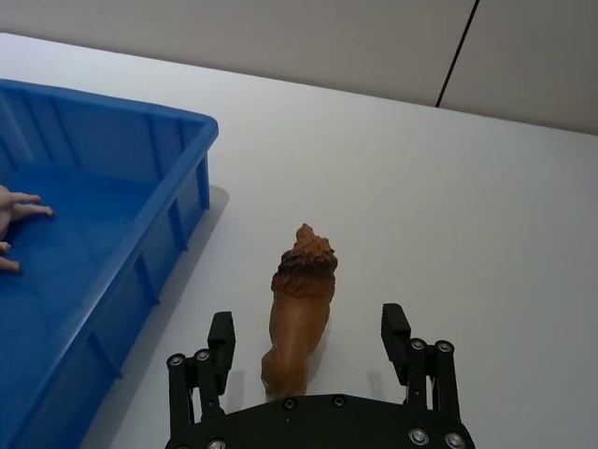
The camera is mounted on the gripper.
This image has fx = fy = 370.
[request] Which is nearer to us in this shot, the spot at pixel 547,126 or the spot at pixel 227,231?
[reply] the spot at pixel 227,231
[request] Which is nearer to us in this shot, the box seen at 113,103 or the spot at pixel 310,280?
[reply] the spot at pixel 310,280
[request] Which is nearer to us in this shot, the spot at pixel 129,364 or the spot at pixel 93,181?
[reply] the spot at pixel 129,364
